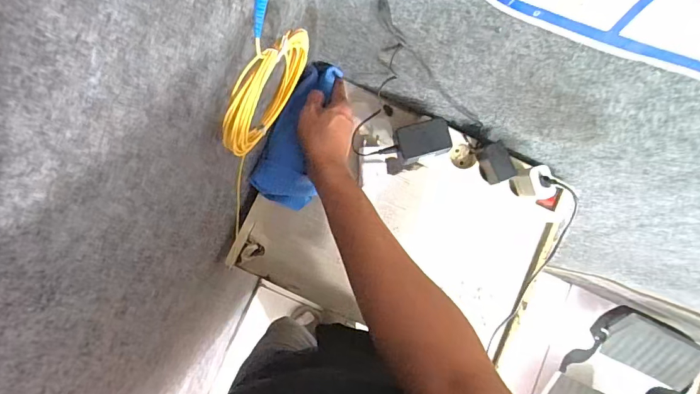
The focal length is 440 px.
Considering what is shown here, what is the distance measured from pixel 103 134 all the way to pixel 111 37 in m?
0.05

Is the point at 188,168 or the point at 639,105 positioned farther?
the point at 639,105

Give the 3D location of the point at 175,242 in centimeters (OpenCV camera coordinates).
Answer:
(-15.1, 3.9, 38.1)

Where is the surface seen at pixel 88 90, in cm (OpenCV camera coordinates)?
(-10.6, -4.3, 17.9)

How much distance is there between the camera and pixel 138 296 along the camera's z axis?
35.2 centimetres

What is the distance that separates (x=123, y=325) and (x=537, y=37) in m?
0.40

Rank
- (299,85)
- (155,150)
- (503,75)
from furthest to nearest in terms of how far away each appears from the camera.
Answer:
(299,85) → (503,75) → (155,150)

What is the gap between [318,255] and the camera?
604 millimetres

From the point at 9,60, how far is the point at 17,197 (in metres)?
0.06

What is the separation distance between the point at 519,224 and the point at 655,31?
0.38 m

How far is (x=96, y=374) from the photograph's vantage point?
1.109ft

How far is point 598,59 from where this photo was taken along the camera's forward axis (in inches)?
13.75

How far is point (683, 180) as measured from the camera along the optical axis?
1.560 feet

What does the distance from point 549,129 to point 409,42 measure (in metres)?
0.19

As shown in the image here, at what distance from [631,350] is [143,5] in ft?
4.71

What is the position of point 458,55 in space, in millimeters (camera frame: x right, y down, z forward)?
(106, -138, 430)

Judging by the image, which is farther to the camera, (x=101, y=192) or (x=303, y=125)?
(x=303, y=125)

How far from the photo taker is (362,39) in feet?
1.57

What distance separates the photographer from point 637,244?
29.97 inches

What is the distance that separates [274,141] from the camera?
0.55m

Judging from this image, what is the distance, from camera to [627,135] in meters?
0.44

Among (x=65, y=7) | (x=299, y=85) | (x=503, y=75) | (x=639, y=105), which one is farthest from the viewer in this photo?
(x=299, y=85)

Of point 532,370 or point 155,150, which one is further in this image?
point 532,370
